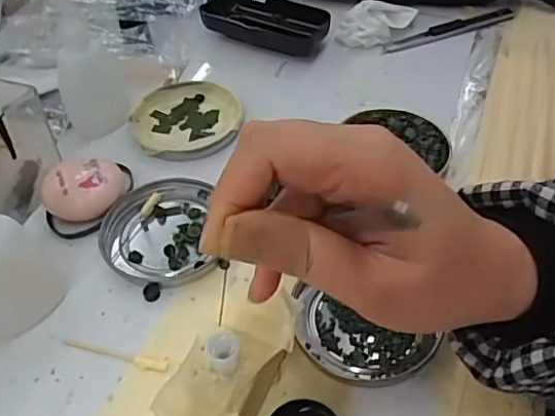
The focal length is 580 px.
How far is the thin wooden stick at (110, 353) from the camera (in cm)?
29.9
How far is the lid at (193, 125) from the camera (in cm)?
42.5
